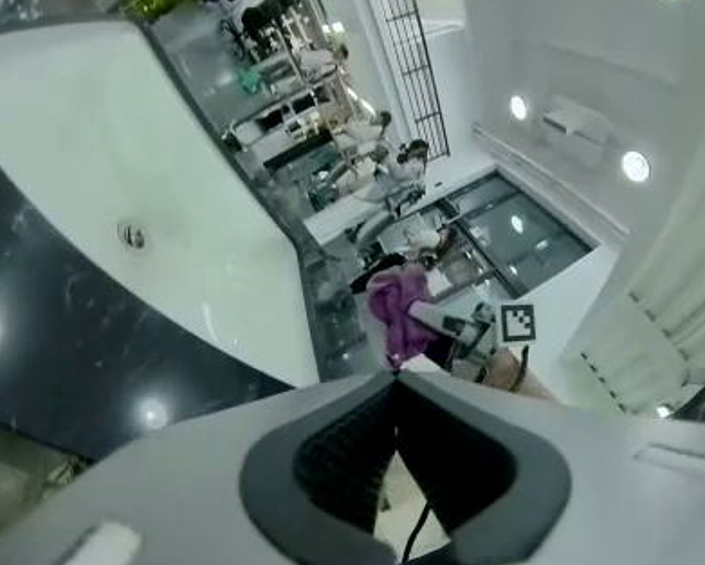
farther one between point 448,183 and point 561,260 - Point 448,183.
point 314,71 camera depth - 12.3 feet.
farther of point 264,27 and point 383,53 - Point 383,53.
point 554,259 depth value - 14.6 feet.
